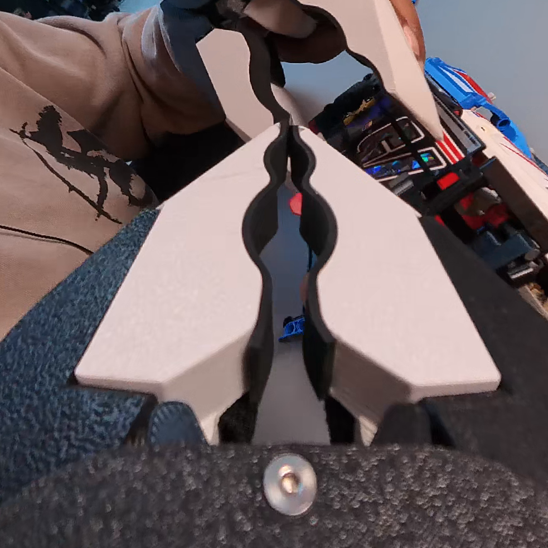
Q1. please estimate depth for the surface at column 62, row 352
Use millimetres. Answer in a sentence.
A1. The camera is 73 mm from the surface at column 62, row 352.

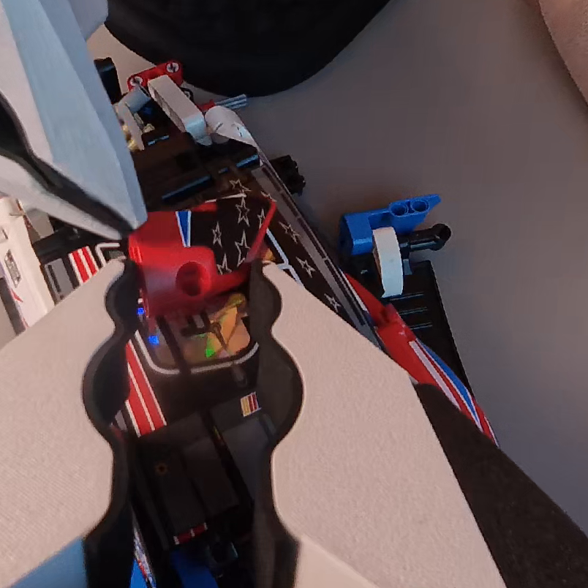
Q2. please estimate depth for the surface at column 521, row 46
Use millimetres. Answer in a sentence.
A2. The camera is 301 mm from the surface at column 521, row 46.

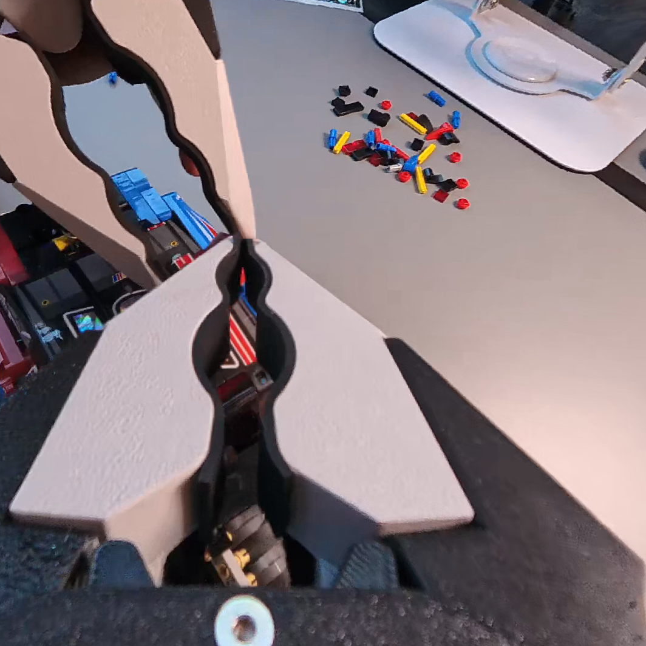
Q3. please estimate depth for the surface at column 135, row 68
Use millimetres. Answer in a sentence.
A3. The camera is 141 mm from the surface at column 135, row 68.

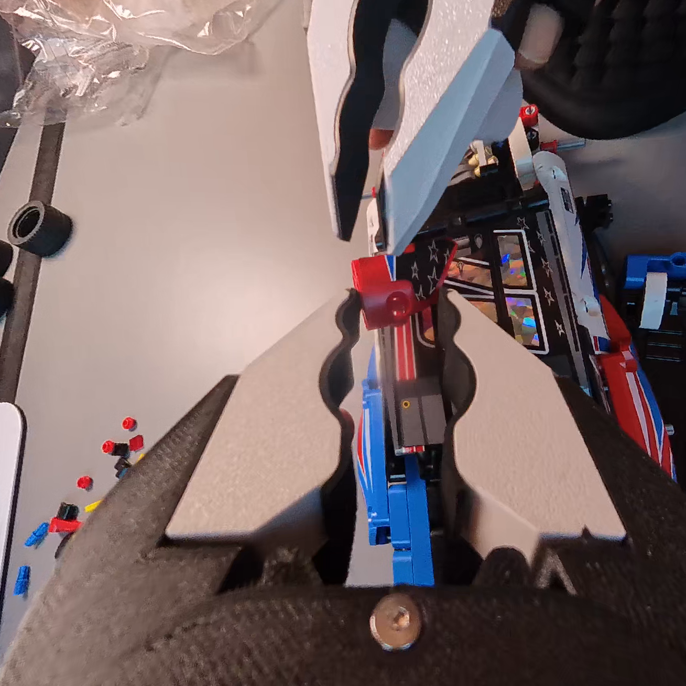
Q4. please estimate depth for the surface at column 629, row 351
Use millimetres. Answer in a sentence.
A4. The camera is 148 mm from the surface at column 629, row 351.

